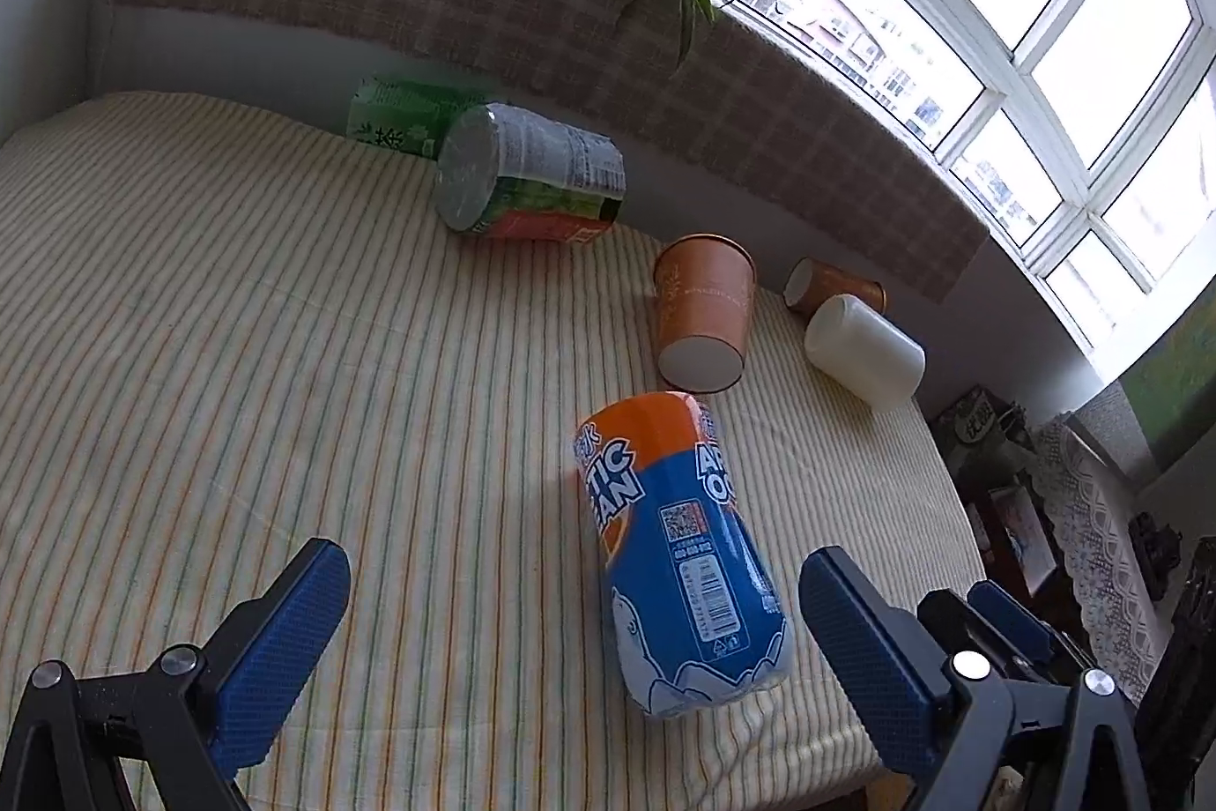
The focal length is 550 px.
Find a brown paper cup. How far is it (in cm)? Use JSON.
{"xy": [702, 275], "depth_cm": 32.0}
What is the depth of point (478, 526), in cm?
22.1
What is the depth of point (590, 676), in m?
0.201
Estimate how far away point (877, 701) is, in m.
0.069
